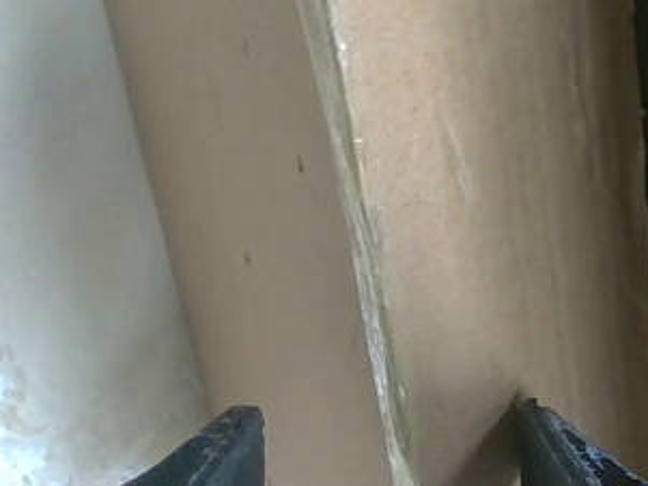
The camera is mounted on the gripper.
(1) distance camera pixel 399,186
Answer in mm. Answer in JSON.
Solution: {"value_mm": 134}
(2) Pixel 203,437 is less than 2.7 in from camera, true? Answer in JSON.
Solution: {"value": false}
